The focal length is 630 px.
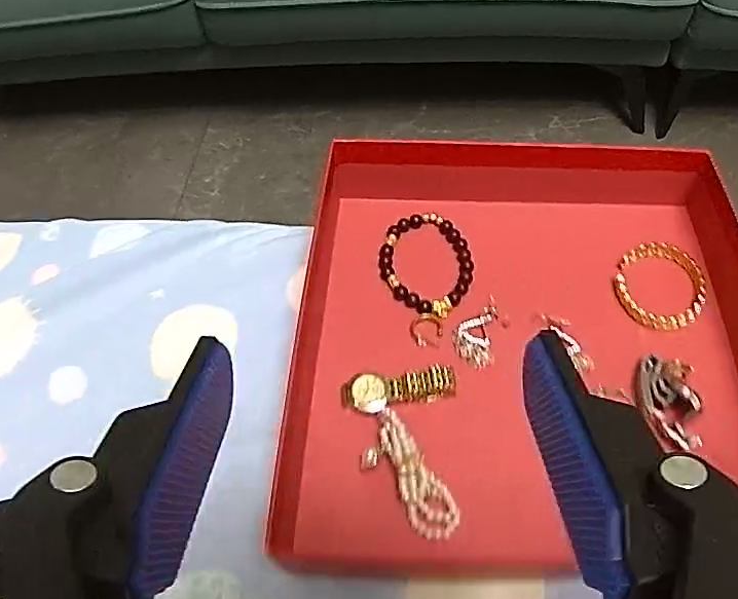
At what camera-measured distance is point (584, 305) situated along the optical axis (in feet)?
1.15

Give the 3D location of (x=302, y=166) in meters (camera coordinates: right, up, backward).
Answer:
(-0.106, 0.209, -0.992)

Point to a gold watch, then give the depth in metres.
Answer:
(398, 387), 0.320 metres

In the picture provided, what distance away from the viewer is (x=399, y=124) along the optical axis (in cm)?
103.7

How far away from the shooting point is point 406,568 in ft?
0.82

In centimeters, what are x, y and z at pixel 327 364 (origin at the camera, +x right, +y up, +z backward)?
(-2.2, -3.4, -33.5)

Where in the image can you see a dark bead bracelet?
[428, 267]

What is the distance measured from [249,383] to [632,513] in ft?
0.90

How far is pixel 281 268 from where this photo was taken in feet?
1.23

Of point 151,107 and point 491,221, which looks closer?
point 491,221

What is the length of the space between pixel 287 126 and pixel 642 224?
0.78 meters

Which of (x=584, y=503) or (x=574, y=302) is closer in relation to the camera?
(x=584, y=503)

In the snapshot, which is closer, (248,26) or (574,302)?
(574,302)

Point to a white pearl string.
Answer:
(417, 478)

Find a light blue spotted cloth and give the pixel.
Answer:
(17, 324)

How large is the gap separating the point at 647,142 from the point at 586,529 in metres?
1.05

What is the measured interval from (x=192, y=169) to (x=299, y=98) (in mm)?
243

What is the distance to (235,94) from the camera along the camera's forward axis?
43.99 inches

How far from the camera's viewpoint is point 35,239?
0.39m

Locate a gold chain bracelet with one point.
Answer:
[660,287]

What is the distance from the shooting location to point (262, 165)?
996 mm

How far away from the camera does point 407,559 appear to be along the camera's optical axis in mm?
274
